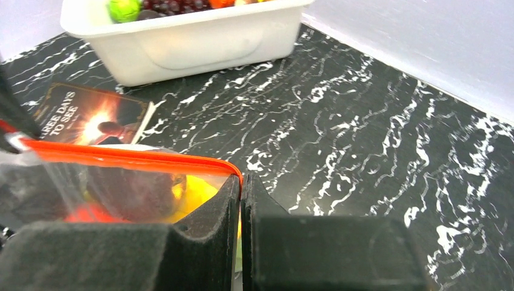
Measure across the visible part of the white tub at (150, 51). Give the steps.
Physical span: about 37.0 cm
Edge pixels: (89, 43), (294, 43)
Span in the image = 294 - 89 = 205 px
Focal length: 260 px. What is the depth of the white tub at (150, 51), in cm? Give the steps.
Distance from the camera = focal length * physical span / span in the image = 260 * 37.0 / 205 = 46.9 cm
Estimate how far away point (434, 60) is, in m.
0.53
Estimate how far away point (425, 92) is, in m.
0.53
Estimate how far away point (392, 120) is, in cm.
49.2
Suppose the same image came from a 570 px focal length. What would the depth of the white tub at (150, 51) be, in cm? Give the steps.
Distance from the camera = focal length * physical span / span in the image = 570 * 37.0 / 205 = 102.9 cm
